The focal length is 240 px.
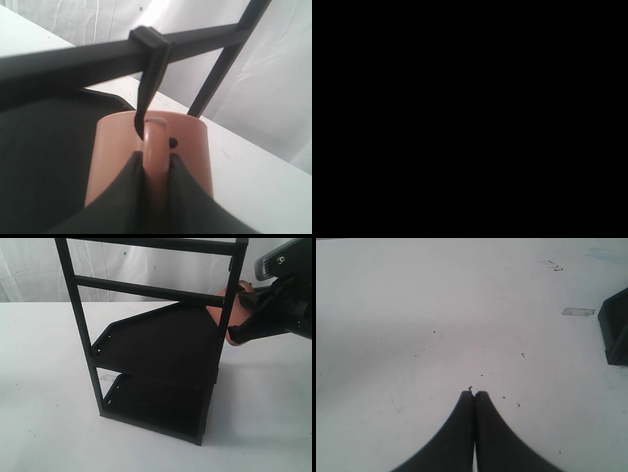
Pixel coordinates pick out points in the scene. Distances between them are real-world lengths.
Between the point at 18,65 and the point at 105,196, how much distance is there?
4.6 centimetres

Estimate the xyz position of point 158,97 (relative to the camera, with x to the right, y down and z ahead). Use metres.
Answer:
(0.009, -0.025, 0.633)

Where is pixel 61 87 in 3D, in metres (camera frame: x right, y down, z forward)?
(-0.028, -0.006, 0.072)

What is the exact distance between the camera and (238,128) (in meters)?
0.714

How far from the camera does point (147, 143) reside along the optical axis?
10.1 centimetres

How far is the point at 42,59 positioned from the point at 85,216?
45 millimetres

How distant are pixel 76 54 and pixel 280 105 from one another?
0.655 metres

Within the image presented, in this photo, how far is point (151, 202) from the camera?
0.095m

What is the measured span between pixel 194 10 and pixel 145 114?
0.559 metres

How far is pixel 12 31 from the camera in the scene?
688 millimetres

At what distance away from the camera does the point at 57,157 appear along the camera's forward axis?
219 millimetres

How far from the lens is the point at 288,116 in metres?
0.637

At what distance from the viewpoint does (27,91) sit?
65 mm

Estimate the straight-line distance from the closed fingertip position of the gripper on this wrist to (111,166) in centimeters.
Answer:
2.3

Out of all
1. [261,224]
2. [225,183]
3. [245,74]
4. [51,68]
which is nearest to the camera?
[51,68]

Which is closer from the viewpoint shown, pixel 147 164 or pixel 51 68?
pixel 51 68

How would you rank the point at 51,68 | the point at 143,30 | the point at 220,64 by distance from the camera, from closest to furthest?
the point at 51,68 → the point at 143,30 → the point at 220,64

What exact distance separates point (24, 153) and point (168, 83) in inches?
22.14

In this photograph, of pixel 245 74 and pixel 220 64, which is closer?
pixel 220 64

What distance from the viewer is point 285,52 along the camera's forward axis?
0.561 metres

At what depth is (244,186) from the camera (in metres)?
0.492

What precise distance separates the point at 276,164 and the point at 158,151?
568mm

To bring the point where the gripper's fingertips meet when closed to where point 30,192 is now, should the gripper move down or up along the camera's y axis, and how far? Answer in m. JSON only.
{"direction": "down", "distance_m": 0.034}

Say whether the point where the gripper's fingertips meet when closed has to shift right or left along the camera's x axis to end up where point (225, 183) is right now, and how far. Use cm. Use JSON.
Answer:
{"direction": "right", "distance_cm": 14.1}

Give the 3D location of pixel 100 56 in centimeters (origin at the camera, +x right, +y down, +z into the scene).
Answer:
(-1.8, -1.7, 8.0)

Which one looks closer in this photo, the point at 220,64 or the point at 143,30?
the point at 143,30

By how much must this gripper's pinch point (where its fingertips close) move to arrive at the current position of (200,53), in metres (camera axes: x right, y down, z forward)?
(0.025, -0.061, 0.010)
